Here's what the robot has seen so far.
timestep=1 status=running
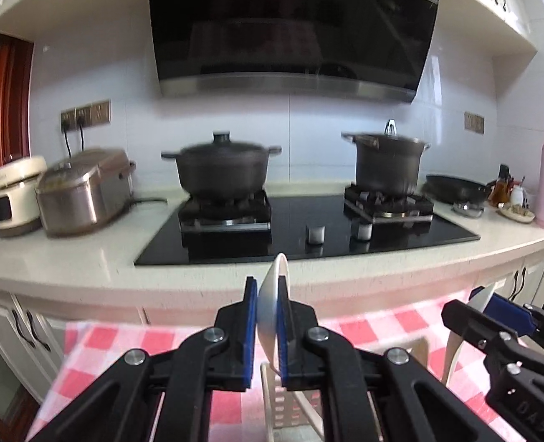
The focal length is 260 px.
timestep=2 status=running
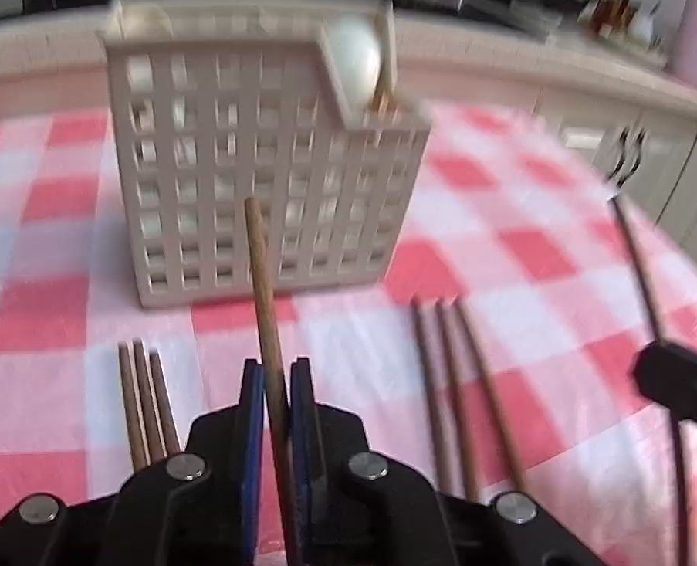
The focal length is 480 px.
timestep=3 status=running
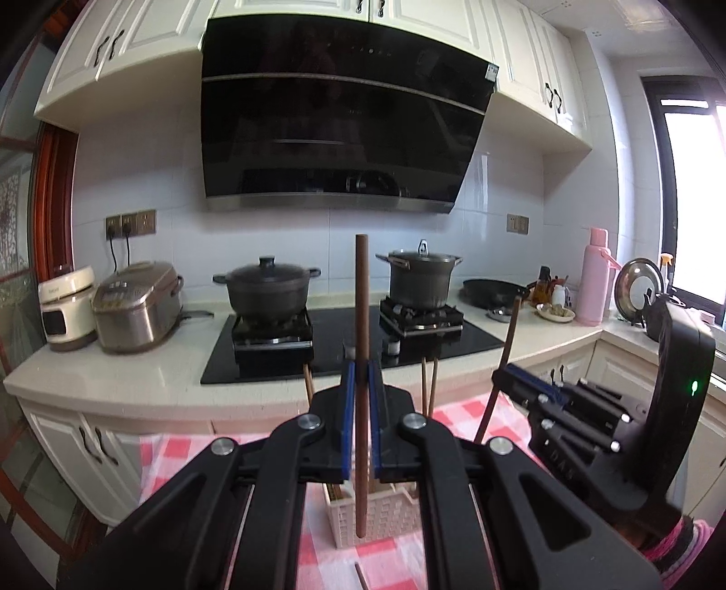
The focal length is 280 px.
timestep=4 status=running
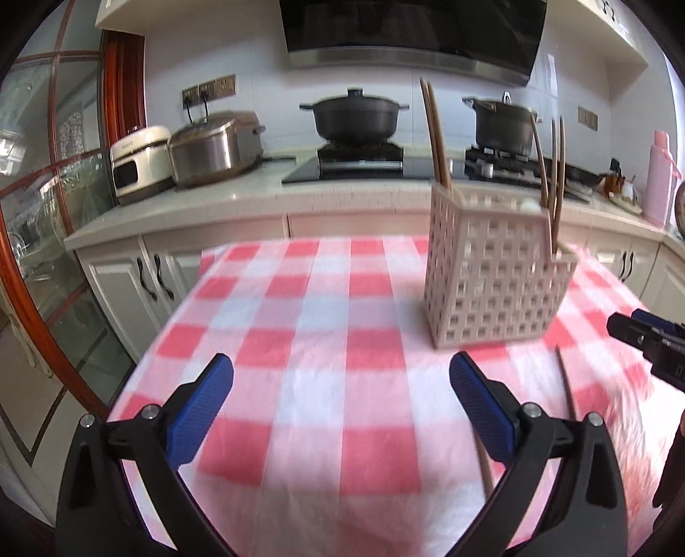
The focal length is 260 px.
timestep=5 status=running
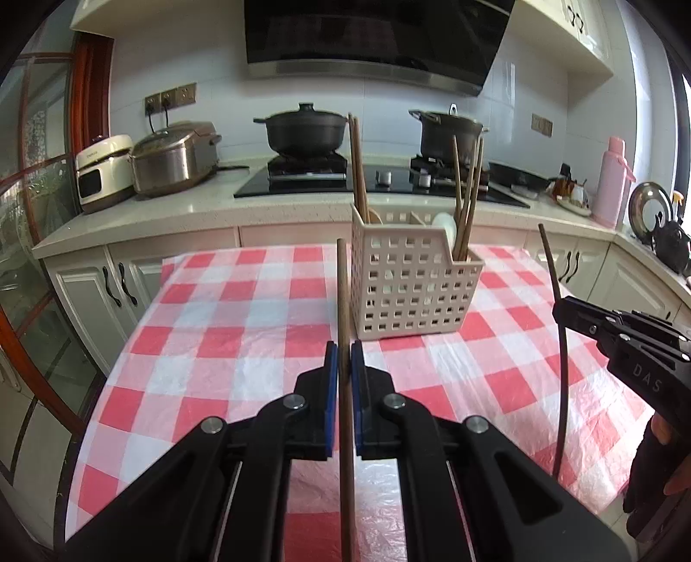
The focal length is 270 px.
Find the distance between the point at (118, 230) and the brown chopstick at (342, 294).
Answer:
60.6 cm
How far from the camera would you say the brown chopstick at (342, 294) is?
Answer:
15.1 cm
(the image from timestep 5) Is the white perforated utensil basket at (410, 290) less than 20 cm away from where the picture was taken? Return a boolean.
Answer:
false
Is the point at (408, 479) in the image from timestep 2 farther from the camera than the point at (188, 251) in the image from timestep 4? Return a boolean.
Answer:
false
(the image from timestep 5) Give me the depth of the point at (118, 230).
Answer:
43.9 cm
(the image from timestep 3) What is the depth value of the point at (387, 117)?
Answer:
72.4 cm
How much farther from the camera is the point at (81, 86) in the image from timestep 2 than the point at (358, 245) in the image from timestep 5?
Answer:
10.6 cm
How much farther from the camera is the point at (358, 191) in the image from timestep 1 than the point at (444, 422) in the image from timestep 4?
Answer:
52.4 cm
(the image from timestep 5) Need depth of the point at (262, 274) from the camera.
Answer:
44.8 cm
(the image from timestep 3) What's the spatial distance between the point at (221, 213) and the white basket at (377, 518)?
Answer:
99.9 cm
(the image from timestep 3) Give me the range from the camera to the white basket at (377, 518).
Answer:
26.0 cm
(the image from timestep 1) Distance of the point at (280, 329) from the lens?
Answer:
8.5 cm
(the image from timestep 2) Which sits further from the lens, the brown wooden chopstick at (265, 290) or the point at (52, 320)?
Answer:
the point at (52, 320)
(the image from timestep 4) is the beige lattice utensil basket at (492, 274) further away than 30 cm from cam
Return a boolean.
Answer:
false
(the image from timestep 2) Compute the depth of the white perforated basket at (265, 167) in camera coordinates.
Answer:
20.1 cm
